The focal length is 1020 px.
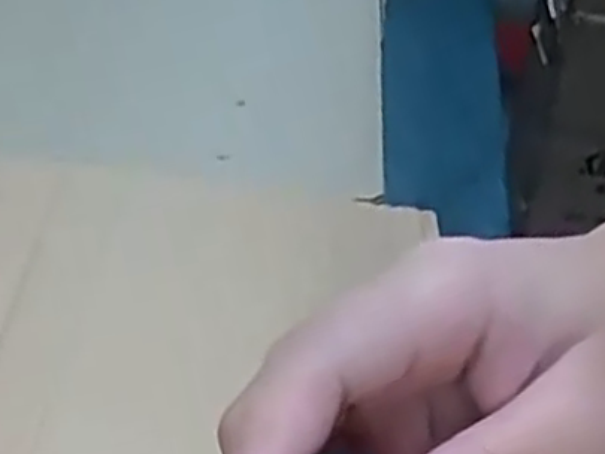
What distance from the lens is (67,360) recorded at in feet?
1.10

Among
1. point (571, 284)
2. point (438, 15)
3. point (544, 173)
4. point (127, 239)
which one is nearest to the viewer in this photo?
point (571, 284)

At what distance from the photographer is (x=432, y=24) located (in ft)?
2.07

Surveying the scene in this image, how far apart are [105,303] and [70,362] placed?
0.098 feet

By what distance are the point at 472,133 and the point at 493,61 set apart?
82 mm

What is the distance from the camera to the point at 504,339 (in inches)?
8.42

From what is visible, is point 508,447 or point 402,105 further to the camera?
point 402,105

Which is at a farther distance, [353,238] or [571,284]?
[353,238]

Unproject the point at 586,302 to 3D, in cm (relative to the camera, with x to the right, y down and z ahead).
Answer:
(6.0, 1.6, 21.8)

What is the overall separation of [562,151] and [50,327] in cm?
96.0

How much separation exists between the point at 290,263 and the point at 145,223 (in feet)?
0.19

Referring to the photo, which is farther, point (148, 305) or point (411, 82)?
point (411, 82)

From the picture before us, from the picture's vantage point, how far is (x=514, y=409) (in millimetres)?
212

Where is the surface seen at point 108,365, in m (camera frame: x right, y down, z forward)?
(-0.064, 0.046, 0.333)

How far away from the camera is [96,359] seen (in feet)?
1.10

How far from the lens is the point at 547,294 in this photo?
0.22m

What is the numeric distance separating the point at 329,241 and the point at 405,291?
0.19 m

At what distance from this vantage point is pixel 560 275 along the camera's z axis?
0.729ft

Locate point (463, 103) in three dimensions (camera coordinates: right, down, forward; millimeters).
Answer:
(89, -68, 572)

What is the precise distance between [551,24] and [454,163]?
689mm

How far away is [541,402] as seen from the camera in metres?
0.21

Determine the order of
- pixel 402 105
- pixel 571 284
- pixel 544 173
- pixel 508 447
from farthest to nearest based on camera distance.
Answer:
pixel 544 173, pixel 402 105, pixel 571 284, pixel 508 447

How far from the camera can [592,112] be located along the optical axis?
1183mm
